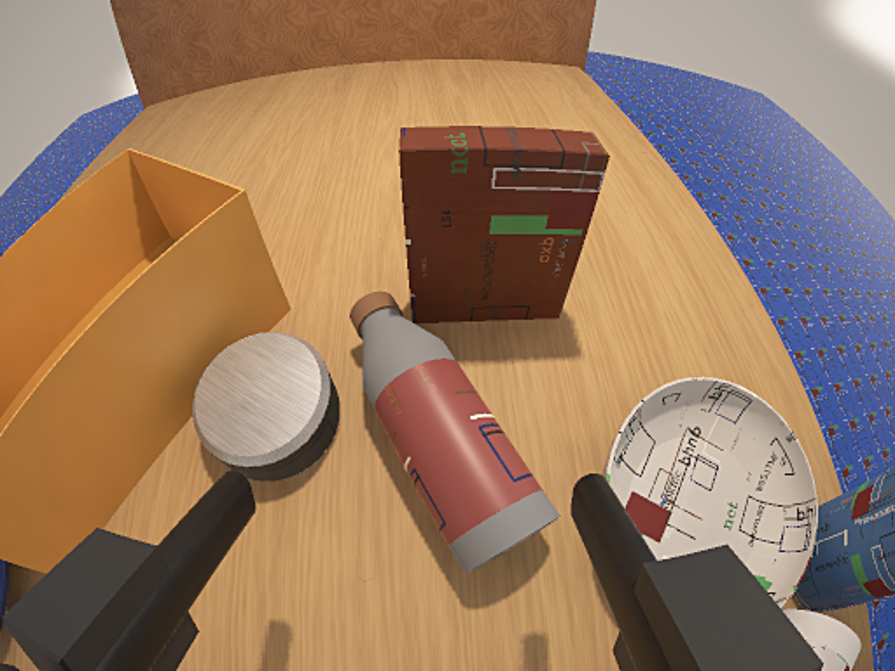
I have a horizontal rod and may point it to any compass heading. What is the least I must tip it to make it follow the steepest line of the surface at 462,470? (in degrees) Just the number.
15
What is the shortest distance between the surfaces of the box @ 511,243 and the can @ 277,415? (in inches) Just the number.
2.6
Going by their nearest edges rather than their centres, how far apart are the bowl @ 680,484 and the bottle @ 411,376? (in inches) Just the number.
0.8
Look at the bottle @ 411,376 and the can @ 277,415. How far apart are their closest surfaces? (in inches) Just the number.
0.7
